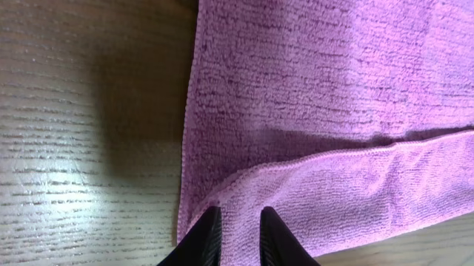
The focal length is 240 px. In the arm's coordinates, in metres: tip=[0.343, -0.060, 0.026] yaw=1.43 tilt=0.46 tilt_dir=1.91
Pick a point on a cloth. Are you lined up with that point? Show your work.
Cloth: at (331, 80)
Going straight down, the gripper lands at: (210, 183)
Offset right in the image ≈ 0.074 m
Offset up in the image ≈ 0.052 m
Image right, in the arm's axes = (cos(yaw), sin(yaw)) = (cos(1.43), sin(1.43)) = (0.140, 0.990)
Image up, in the arm's axes = (-sin(yaw), cos(yaw)) = (-0.990, 0.140)
Move = offset right × image right + offset up × image up = 0.074 × (0.140, 0.990) + 0.052 × (-0.990, 0.140) = (-0.041, 0.081) m
Target = tip + move = (0.343, -0.060) + (-0.041, 0.081) = (0.302, 0.021) m
Distance to move = √((-0.041)² + 0.081²) = 0.091 m
Lined up (within 0.02 m)? 0.091 ≥ 0.02, so no
